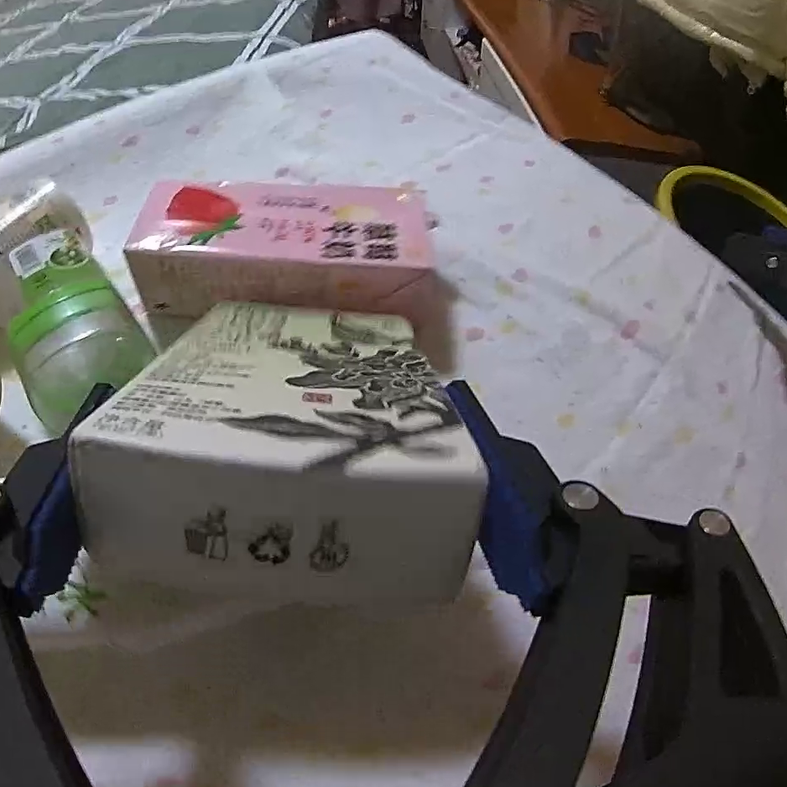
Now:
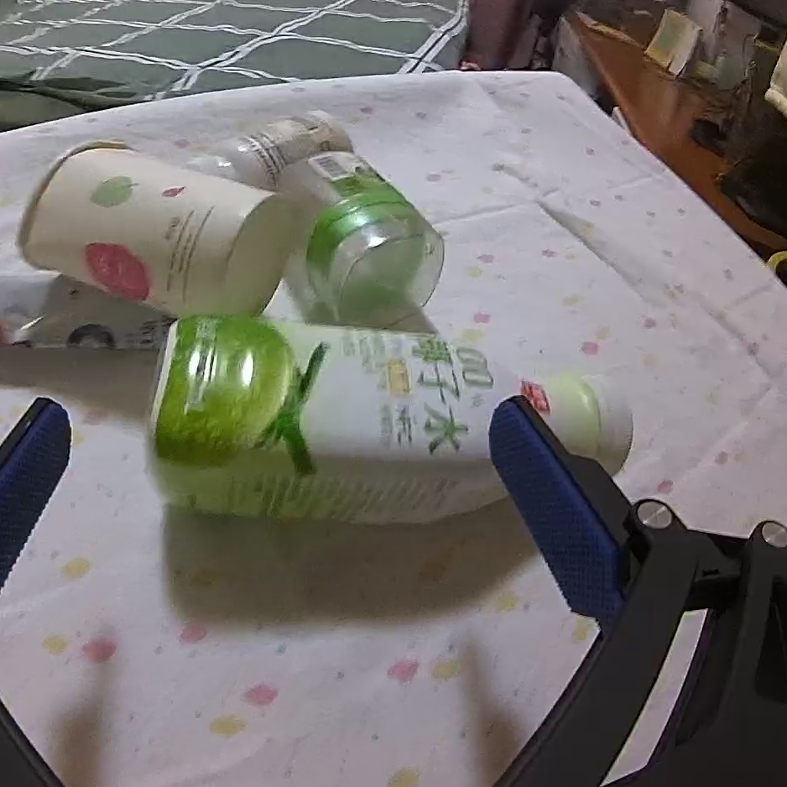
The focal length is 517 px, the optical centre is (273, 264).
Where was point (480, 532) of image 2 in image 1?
[227, 651]
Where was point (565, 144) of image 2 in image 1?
[376, 118]
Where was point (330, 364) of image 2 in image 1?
out of view
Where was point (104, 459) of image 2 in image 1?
out of view
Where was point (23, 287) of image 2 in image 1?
out of view
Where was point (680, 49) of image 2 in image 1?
out of view
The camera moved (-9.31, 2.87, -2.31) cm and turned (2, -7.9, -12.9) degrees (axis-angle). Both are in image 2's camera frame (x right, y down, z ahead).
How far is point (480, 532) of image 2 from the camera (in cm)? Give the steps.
Same point in image 1: (227, 651)
Lens distortion: too large to triangulate
Depth by eye: about 14.6 cm
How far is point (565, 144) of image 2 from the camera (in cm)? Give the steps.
Same point in image 1: (376, 118)
Lens distortion: too large to triangulate
Depth by eye: about 34.8 cm
